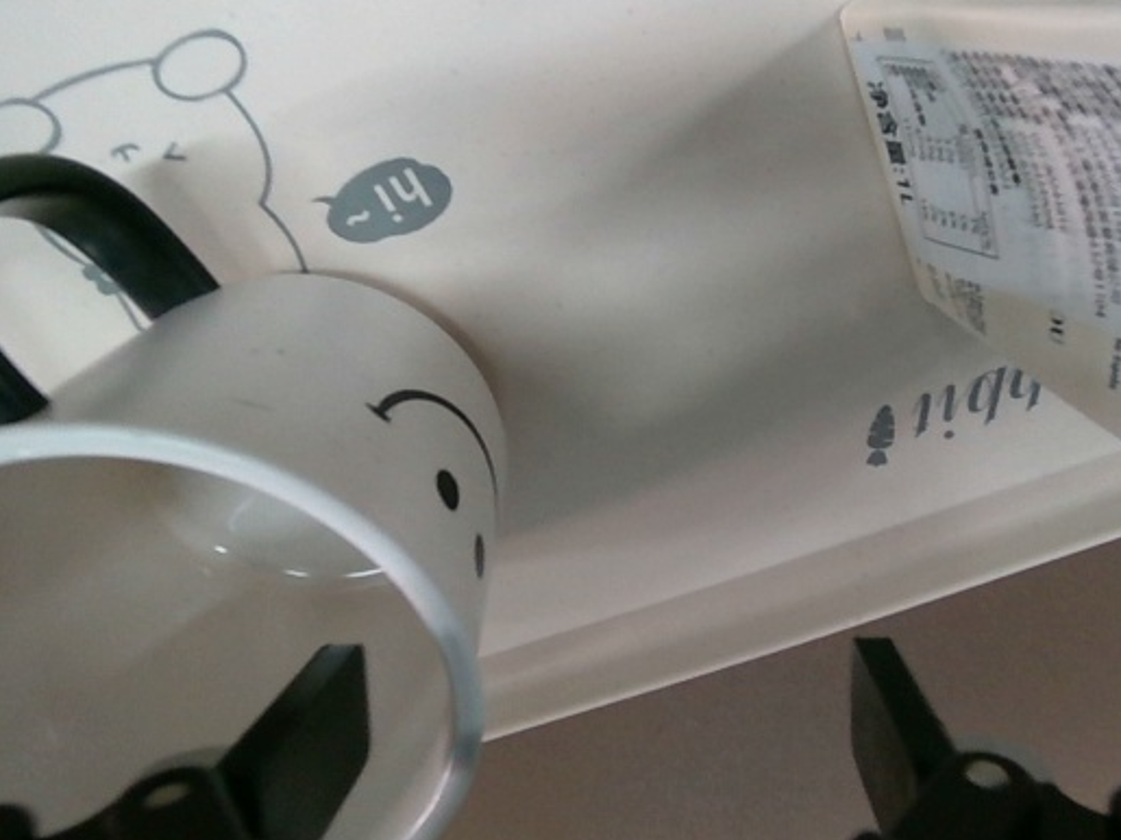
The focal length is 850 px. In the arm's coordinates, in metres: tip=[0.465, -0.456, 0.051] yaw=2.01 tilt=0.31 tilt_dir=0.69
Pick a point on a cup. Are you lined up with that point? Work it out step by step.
Cup: pixel (129, 545)
Spot straight below the gripper: (607, 503)
Gap right in the picture ≈ -0.106 m
Gap up in the picture ≈ 0.011 m (measured in the arm's xy plane; from this camera angle, the point appears below the landing spot)
Picture right, in the arm's axes = (cos(yaw), sin(yaw)) = (cos(2.01), sin(2.01)) = (-0.425, 0.905)
Picture up, in the arm's axes = (-sin(yaw), cos(yaw)) = (-0.905, -0.425)
Move = gap right × picture right + gap up × picture up = -0.106 × (-0.425, 0.905) + 0.011 × (-0.905, -0.425) = (0.035, -0.101) m
Target = tip + move = (0.465, -0.456) + (0.035, -0.101) = (0.500, -0.557) m
Length of the move = √(0.035² + (-0.101)²) = 0.107 m
Lined up (within 0.02 m)? 0.107 ≥ 0.02, so no
